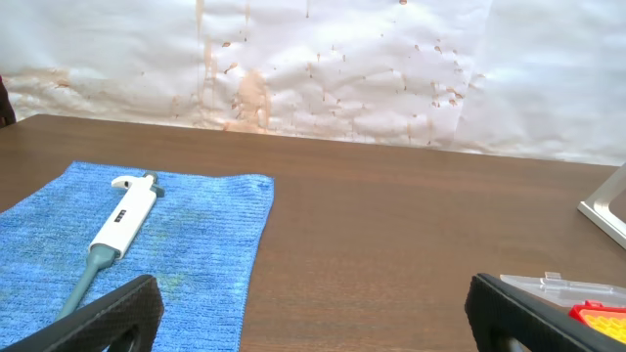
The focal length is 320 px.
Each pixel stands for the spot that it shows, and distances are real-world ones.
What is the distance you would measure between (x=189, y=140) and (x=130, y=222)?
0.256 meters

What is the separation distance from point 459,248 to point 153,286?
0.358 metres

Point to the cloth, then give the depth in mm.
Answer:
(216, 243), 340 mm

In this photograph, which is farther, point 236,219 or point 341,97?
point 341,97

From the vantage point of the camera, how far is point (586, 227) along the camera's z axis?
42.7 centimetres

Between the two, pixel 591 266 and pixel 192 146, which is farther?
pixel 192 146

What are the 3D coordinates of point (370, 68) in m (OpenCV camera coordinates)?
(0.113, -0.190, 0.556)

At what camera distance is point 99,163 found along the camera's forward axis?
467 mm

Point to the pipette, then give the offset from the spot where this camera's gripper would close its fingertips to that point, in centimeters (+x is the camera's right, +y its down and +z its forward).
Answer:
(123, 220), offset (-19.2, 1.0, 23.5)

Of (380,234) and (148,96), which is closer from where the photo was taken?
(380,234)

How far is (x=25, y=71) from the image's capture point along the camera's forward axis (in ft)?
1.903

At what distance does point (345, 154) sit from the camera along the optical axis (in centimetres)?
56.1

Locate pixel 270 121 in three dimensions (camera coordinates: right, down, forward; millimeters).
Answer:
(-68, -106, 607)

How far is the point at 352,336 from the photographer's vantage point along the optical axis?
264 mm

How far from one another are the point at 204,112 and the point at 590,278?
614 millimetres

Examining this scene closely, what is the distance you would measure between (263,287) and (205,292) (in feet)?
0.172

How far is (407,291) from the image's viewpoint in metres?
0.309

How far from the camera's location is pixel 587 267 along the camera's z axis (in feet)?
1.176

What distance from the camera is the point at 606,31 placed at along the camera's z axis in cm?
52.1
